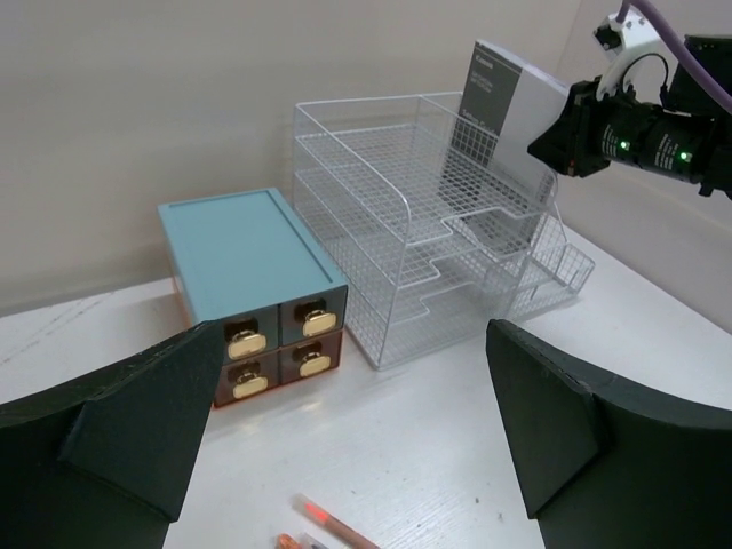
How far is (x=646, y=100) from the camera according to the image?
2.481 ft

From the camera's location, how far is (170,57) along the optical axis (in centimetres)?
53.6

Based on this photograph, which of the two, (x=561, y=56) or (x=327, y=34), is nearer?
(x=327, y=34)

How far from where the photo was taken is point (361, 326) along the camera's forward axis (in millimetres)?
645

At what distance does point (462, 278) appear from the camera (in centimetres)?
76.2

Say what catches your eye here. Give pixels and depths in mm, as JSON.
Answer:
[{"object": "booklet", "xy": [498, 103], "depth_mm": 572}]

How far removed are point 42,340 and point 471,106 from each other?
0.641 m

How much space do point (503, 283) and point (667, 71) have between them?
0.414m

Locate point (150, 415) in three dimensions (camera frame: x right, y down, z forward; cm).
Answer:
(-5.0, 3.1, 10.1)

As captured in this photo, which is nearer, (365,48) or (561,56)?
(365,48)

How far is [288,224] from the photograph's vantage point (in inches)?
22.50

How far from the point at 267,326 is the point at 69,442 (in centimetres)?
39.9

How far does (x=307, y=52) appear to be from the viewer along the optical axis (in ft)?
2.007

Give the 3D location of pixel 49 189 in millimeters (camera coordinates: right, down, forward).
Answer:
(-403, -116, 558)

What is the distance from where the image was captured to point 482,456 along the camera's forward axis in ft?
1.671

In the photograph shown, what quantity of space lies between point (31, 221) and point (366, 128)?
48.9 cm

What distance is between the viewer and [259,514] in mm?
435

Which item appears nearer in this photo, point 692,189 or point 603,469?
point 603,469
